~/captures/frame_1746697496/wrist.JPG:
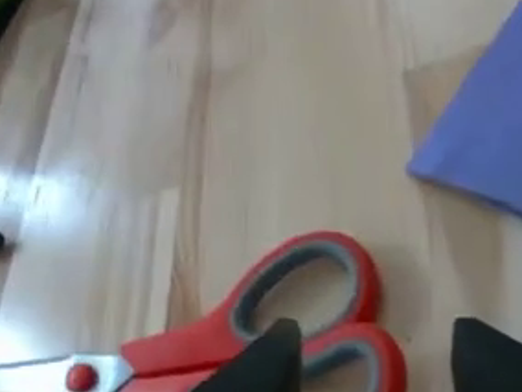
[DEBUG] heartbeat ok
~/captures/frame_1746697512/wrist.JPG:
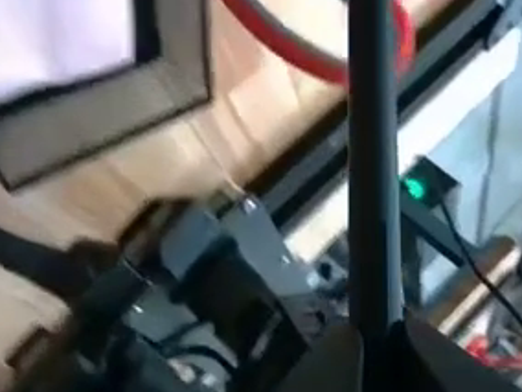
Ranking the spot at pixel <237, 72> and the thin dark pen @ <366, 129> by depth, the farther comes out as the spot at pixel <237, 72>.
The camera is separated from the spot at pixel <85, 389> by 23.7 cm.
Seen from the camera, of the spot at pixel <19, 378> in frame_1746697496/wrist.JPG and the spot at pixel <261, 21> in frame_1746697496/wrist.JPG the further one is the spot at pixel <261, 21> in frame_1746697496/wrist.JPG.
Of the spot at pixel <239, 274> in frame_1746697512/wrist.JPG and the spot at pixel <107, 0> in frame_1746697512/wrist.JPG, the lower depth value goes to the spot at pixel <107, 0> in frame_1746697512/wrist.JPG.
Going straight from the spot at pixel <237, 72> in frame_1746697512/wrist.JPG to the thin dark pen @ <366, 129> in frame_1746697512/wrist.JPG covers 26.7 cm.
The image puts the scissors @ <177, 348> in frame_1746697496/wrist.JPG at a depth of 17.8 cm.
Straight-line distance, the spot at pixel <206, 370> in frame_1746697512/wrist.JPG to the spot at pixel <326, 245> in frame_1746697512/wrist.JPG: 20.2 cm.
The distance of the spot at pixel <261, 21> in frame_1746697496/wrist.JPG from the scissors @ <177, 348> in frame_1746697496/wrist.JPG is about 14.0 cm.
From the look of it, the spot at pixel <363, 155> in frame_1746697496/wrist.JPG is 18.5 cm from the camera.
